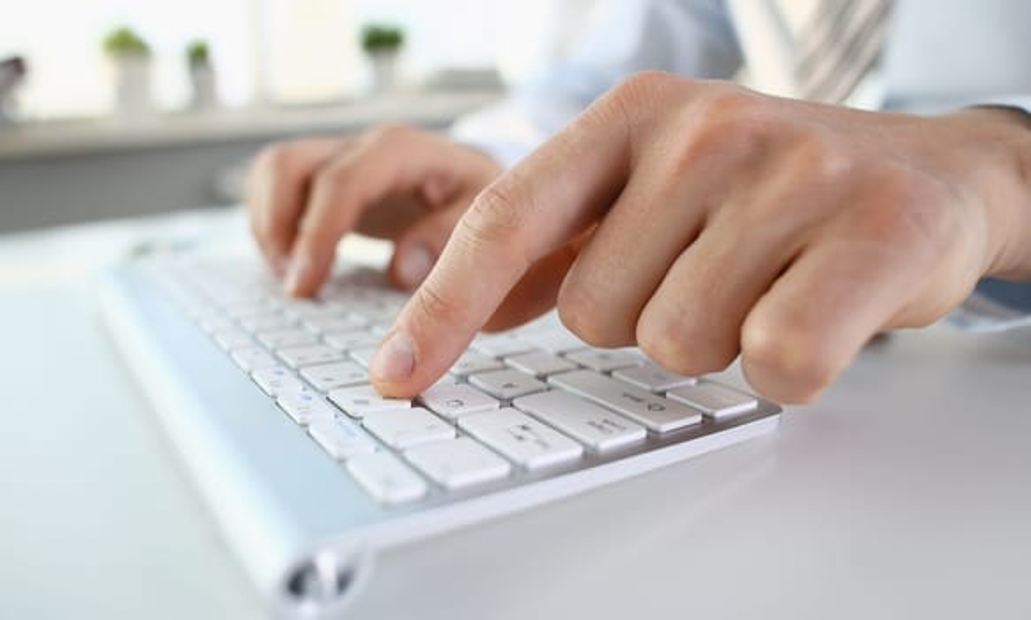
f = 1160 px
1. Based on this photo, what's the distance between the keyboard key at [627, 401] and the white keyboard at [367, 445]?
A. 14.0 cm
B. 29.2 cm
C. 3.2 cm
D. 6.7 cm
D
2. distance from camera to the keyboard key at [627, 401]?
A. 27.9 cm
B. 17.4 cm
A
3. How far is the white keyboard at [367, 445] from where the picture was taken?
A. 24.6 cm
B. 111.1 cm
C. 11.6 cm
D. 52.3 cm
A
